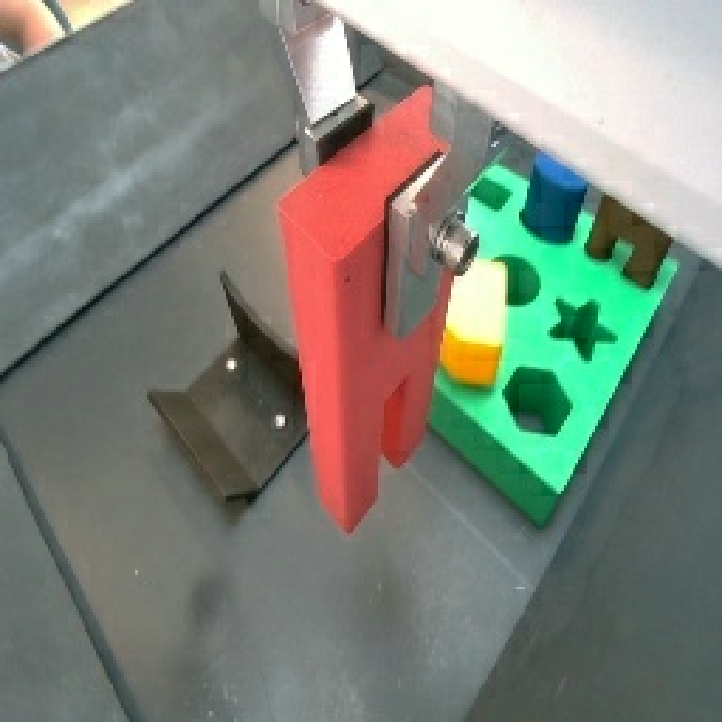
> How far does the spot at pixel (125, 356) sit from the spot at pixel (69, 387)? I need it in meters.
0.060 m
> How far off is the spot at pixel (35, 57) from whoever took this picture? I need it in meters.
0.499 m
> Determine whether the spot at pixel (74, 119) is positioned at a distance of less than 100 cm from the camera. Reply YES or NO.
YES
